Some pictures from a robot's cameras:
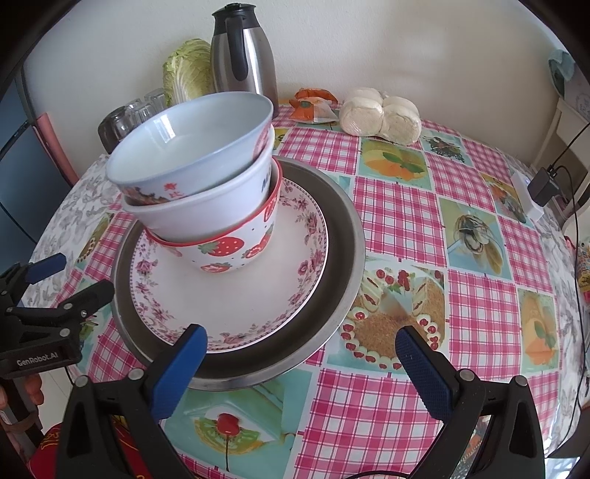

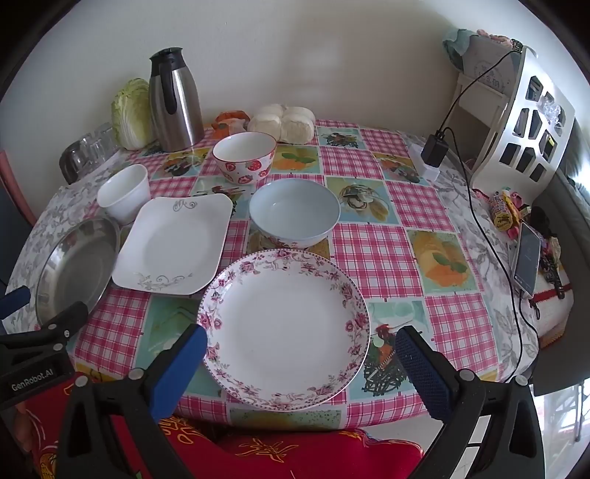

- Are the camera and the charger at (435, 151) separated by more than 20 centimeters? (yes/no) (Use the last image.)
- Yes
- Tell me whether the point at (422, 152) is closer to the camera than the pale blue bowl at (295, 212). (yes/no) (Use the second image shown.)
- No
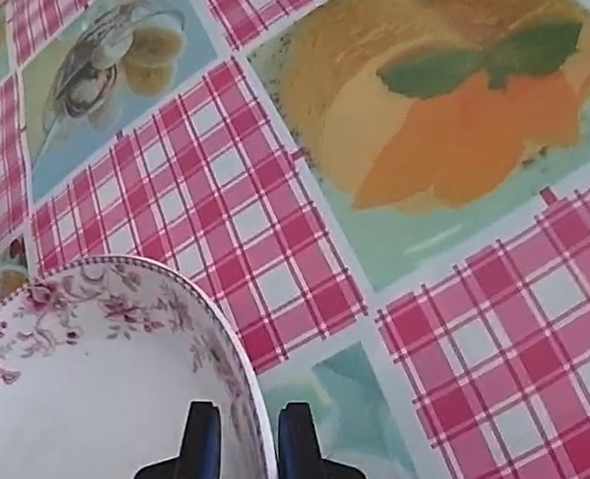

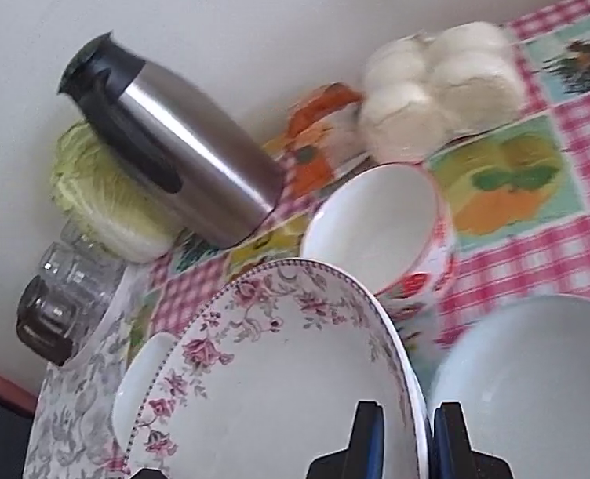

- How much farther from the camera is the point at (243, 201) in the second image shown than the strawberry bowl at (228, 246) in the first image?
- 21.5 centimeters
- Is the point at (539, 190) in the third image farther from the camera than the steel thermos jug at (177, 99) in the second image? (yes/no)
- No
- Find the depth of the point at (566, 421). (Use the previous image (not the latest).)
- 12.4 centimeters
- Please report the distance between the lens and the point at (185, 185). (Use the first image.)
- 9.3 centimeters
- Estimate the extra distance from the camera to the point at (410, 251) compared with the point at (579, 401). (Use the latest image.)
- 15.8 centimeters
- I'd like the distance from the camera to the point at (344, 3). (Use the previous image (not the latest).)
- 20.6 centimeters
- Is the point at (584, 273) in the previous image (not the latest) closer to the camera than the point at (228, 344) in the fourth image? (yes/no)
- Yes
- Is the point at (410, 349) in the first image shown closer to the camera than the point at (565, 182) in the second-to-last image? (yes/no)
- Yes
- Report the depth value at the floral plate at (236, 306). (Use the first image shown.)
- 17.2 centimeters
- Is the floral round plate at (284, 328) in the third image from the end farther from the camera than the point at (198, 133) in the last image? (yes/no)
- No
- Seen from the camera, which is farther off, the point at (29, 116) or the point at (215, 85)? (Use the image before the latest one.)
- The point at (29, 116)
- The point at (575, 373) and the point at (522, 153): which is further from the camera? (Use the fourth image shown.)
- The point at (522, 153)
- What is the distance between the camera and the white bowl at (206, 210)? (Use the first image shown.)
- 10.9 centimeters
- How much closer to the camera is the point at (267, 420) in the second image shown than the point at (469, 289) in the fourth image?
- 13.0 centimeters
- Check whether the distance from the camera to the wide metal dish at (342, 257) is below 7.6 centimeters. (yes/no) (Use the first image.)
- No
